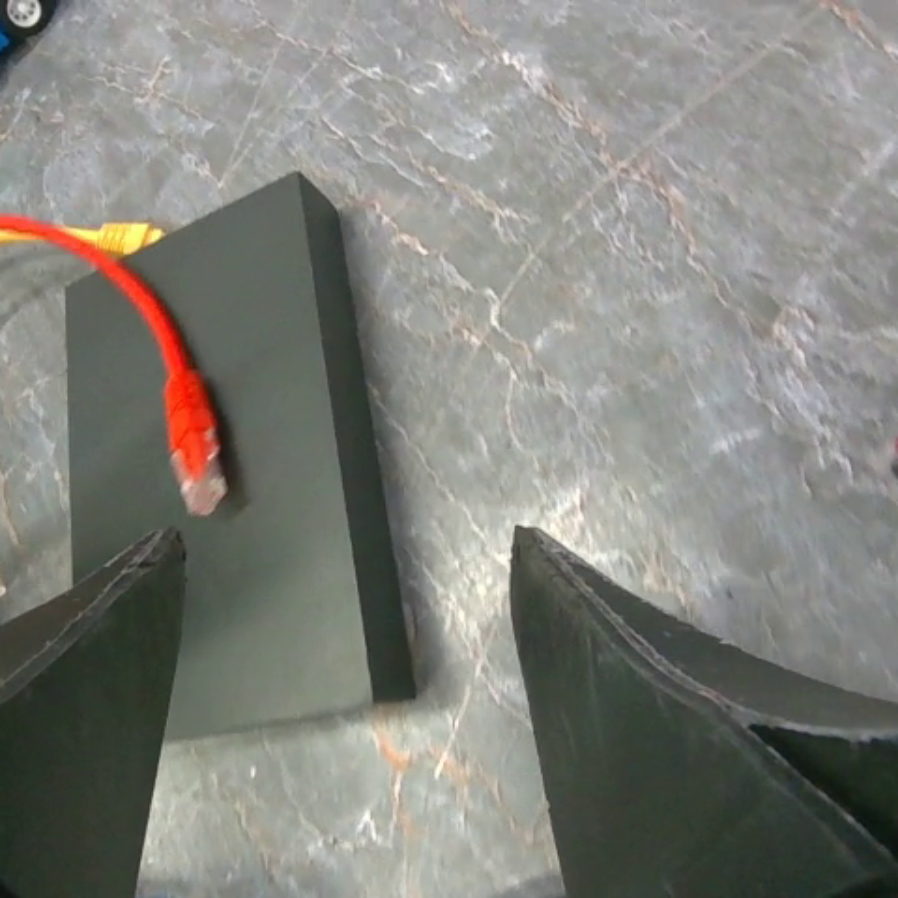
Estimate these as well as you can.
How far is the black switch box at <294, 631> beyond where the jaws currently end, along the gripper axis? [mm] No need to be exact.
15 millimetres.
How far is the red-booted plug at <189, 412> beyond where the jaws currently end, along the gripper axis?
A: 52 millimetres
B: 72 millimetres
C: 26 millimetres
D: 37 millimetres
B
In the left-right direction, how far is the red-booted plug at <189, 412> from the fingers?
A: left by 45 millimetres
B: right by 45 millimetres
A
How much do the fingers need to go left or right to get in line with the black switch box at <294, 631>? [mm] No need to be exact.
Left by 14 millimetres.
